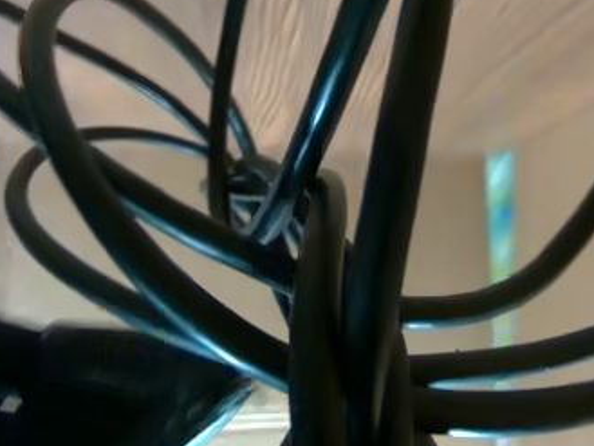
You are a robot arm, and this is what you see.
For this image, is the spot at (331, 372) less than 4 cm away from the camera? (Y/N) N
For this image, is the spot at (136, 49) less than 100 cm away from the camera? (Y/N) Y
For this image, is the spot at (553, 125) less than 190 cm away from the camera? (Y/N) Y
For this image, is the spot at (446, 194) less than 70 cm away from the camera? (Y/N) N
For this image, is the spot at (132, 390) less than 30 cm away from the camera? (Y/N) Y
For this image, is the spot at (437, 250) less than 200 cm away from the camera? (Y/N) Y
